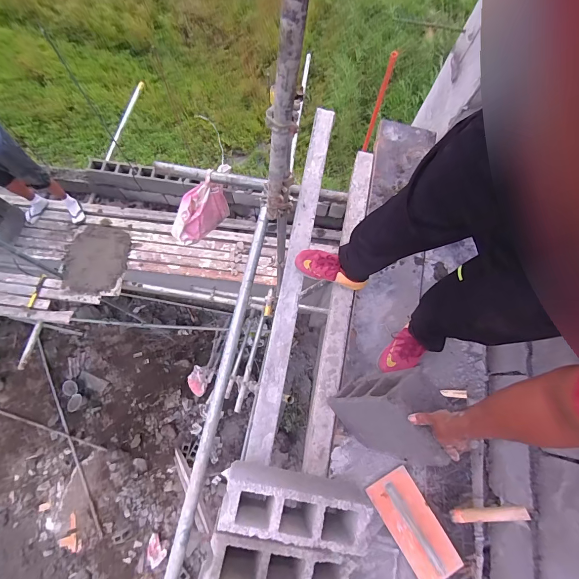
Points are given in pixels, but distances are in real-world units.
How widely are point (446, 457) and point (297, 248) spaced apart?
0.82 meters

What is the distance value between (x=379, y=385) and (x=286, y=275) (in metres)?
0.54

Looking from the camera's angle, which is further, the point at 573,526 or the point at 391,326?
the point at 391,326

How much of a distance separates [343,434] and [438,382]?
1.372 ft

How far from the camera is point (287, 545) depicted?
84.8cm

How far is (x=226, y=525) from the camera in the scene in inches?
33.23

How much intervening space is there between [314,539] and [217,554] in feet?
0.84

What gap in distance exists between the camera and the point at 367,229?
940 millimetres

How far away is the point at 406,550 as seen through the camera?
102.6 centimetres

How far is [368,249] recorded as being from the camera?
934 mm

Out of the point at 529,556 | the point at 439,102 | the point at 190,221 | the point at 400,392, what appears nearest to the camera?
the point at 400,392

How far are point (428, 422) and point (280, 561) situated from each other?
1.944 ft

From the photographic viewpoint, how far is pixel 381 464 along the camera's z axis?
3.674 ft

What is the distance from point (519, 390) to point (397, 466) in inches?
31.91

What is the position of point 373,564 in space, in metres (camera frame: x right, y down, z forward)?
(0.267, 0.877, 1.018)

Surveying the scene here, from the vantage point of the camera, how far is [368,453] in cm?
112.6

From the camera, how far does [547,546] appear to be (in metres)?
0.93

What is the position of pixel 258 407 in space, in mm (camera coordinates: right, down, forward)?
(-107, 408, 1104)

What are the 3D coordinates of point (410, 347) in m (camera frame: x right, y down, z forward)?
(0.441, 0.212, 1.168)

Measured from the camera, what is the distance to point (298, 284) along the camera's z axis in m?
1.21

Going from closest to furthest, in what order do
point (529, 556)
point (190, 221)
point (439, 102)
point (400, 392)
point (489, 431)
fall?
point (489, 431) → point (400, 392) → point (529, 556) → point (190, 221) → point (439, 102)

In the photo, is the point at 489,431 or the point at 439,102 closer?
the point at 489,431

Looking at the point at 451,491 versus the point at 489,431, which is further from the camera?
the point at 451,491
